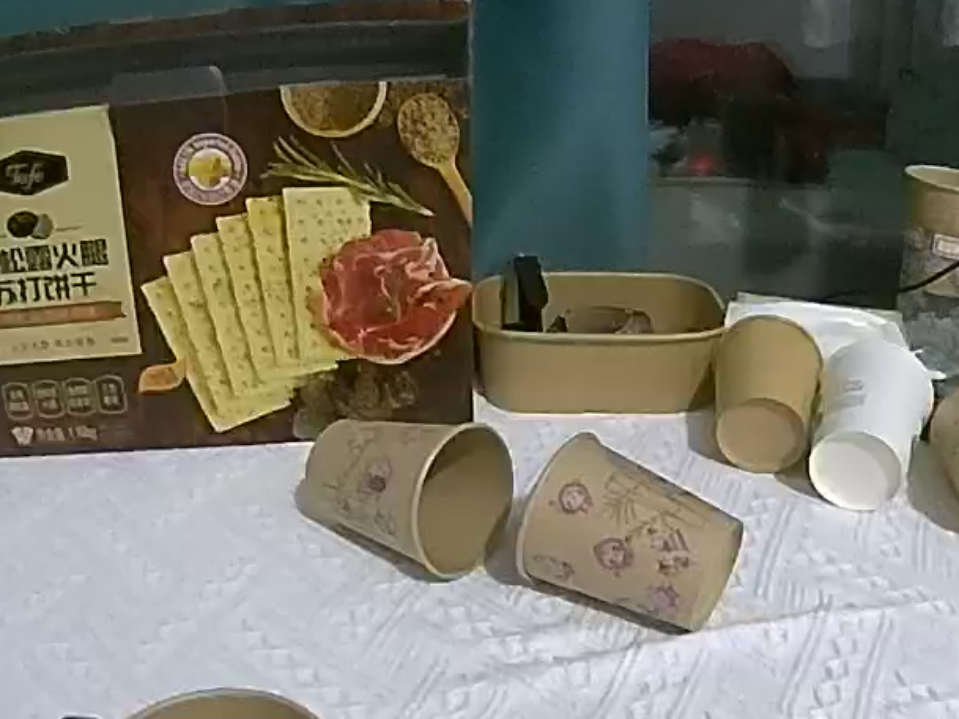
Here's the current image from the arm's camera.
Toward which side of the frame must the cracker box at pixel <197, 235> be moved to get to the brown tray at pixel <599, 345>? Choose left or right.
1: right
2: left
1
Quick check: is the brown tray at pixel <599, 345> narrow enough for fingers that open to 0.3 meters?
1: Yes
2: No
1
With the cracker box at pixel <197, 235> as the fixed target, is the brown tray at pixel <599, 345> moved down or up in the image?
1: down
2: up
2
